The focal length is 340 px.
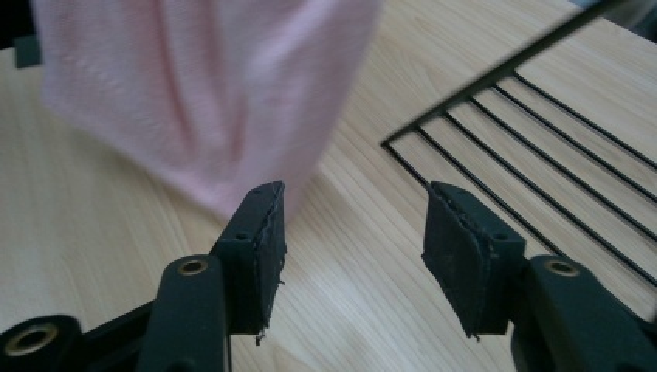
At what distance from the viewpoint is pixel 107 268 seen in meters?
0.196

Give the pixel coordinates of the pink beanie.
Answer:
(192, 93)

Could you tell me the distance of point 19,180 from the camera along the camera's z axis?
228 millimetres

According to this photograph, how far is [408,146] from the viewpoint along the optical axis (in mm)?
258

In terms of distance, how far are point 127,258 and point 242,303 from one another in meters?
0.166

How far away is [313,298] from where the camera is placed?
191mm

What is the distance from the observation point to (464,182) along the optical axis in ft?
0.789

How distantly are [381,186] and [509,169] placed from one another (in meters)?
0.097

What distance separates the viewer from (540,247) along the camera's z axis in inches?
8.40

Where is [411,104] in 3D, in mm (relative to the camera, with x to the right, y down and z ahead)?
(71, -68, 284)

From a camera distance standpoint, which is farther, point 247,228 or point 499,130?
point 499,130

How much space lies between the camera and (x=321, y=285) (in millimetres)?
195

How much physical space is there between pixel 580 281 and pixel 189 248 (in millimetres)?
195

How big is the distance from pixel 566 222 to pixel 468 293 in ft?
0.645

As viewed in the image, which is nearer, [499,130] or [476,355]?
[476,355]

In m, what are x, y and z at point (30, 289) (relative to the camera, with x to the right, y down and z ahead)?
(-0.167, 0.058, 0.188)

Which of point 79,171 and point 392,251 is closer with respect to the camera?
point 392,251

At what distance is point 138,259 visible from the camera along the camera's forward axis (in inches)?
7.86
